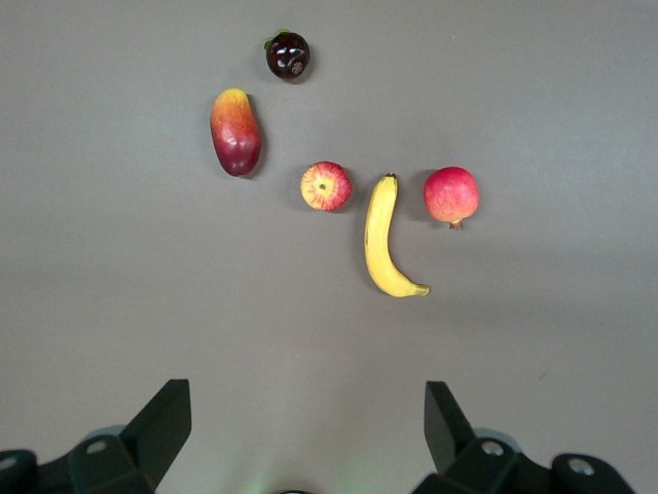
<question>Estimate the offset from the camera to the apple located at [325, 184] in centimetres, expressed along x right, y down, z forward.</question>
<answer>-0.9, -9.1, 54.4</answer>
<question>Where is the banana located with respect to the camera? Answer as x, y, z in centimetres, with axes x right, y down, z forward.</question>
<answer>8.9, 4.6, 59.6</answer>
